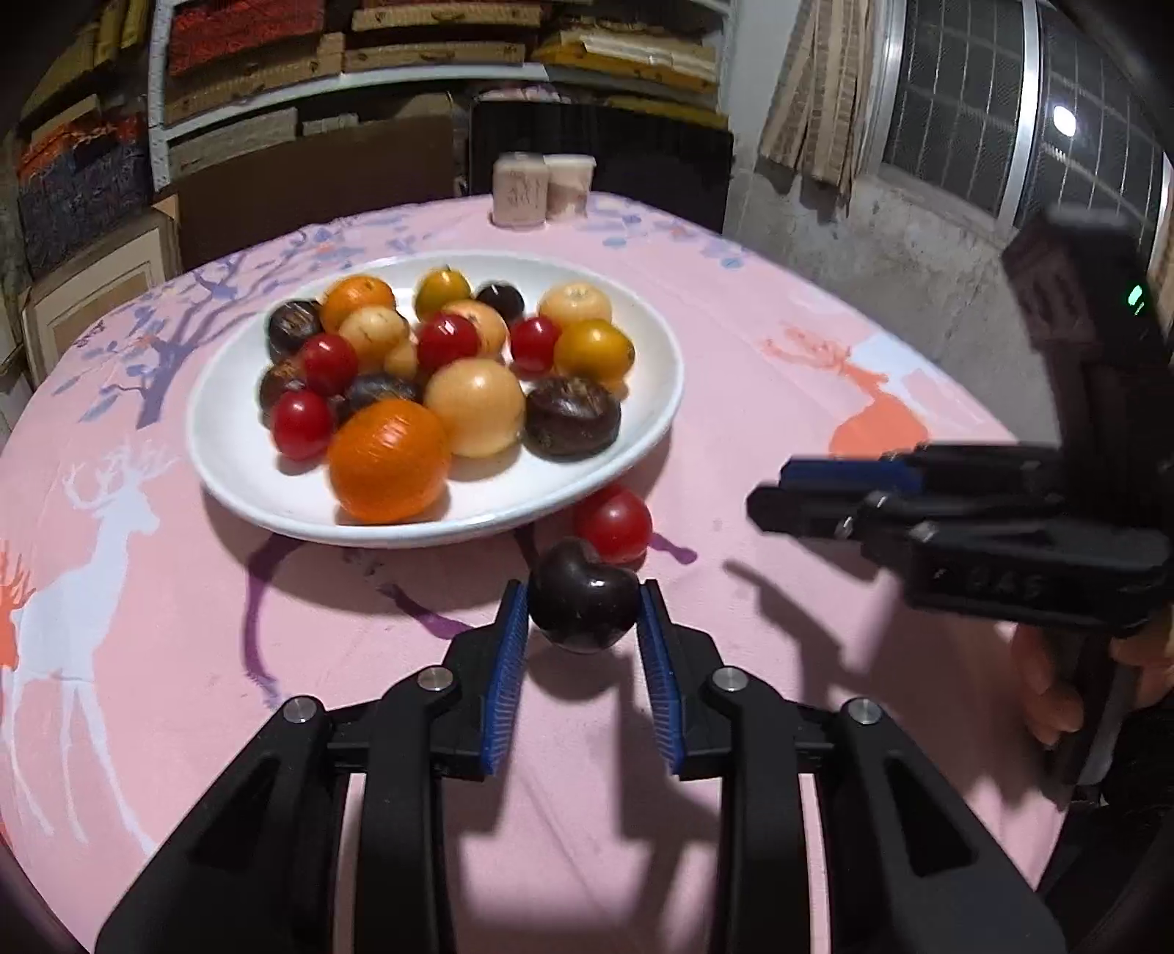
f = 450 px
Question: If the aim is to nudge the small dark round fruit at pixel (585, 604) so it ends up nearer the red tomato at pixel (303, 422), should the gripper contact the small dark round fruit at pixel (585, 604) on its right or left side from the camera's perspective?
Answer: Right

Question: After turning the printed photo 180 degrees, which side of the small dark round fruit at pixel (585, 604) is the red tomato at pixel (303, 422) on, right or left?
Answer: Right

Question: Working up from the photo's lower edge, would the small dark round fruit at pixel (585, 604) be met later than the red tomato at pixel (303, 422)?
Answer: No

Question: If only the left half of the picture were kept, would the part of the white plate at pixel (238, 465) be cropped out?
Answer: No

Question: For a time-of-flight sensor at the lens, would the small dark round fruit at pixel (585, 604) or the red tomato at pixel (303, 422) return its echo earlier? Answer the small dark round fruit at pixel (585, 604) or the red tomato at pixel (303, 422).
Answer: The small dark round fruit

Question: If paint floods the photo upward from the bottom, does the small dark round fruit at pixel (585, 604) stay clear of it longer than the red tomato at pixel (303, 422)?
Answer: No

